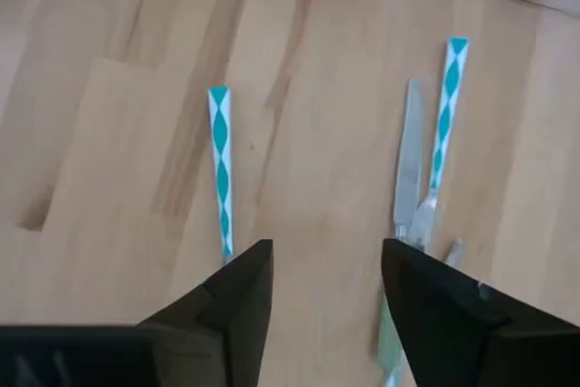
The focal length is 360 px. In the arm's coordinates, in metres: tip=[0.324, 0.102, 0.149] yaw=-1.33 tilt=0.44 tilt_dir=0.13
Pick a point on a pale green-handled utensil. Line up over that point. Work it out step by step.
Pale green-handled utensil: pixel (218, 92)
Spot straight below the gripper: (296, 232)
Gap right in the image ≈ -0.056 m
Gap up in the image ≈ 0.099 m
Image right, in the arm's axes = (cos(yaw), sin(yaw)) = (cos(-1.33), sin(-1.33)) = (0.238, -0.971)
Image up, in the arm's axes = (-sin(yaw), cos(yaw)) = (0.971, 0.238)
Move = gap right * image right + gap up * image up = -0.056 * (0.238, -0.971) + 0.099 * (0.971, 0.238) = (0.083, 0.078) m
Target = tip + move = (0.324, 0.102) + (0.083, 0.078) = (0.407, 0.180) m
Distance to move = sqrt(0.083^2 + 0.078^2) = 0.114 m
Already lined up (within 0.02 m)? 0.114 >= 0.02, so no
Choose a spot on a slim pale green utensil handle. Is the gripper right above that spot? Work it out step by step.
Slim pale green utensil handle: pixel (457, 46)
Spot straight below the gripper: (296, 232)
Gap right in the image ≈ 0.126 m
Gap up in the image ≈ 0.143 m
Image right, in the arm's axes = (cos(yaw), sin(yaw)) = (cos(-1.33), sin(-1.33)) = (0.238, -0.971)
Image up, in the arm's axes = (-sin(yaw), cos(yaw)) = (0.971, 0.238)
Move = gap right * image right + gap up * image up = 0.126 * (0.238, -0.971) + 0.143 * (0.971, 0.238) = (0.169, -0.088) m
Target = tip + move = (0.324, 0.102) + (0.169, -0.088) = (0.493, 0.014) m
Distance to move = sqrt(0.169^2 + (-0.088)^2) = 0.191 m
Lined up (within 0.02 m)? 0.191 >= 0.02, so no
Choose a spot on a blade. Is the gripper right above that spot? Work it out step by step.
Blade: pixel (408, 177)
Spot straight below the gripper: (296, 232)
Gap right in the image ≈ 0.084 m
Gap up in the image ≈ 0.041 m
Image right, in the arm's axes = (cos(yaw), sin(yaw)) = (cos(-1.33), sin(-1.33)) = (0.238, -0.971)
Image up, in the arm's axes = (-sin(yaw), cos(yaw)) = (0.971, 0.238)
Move = gap right * image right + gap up * image up = 0.084 * (0.238, -0.971) + 0.041 * (0.971, 0.238) = (0.060, -0.072) m
Target = tip + move = (0.324, 0.102) + (0.060, -0.072) = (0.384, 0.030) m
Distance to move = sqrt(0.060^2 + (-0.072)^2) = 0.094 m
Lined up (within 0.02 m)? 0.094 >= 0.02, so no
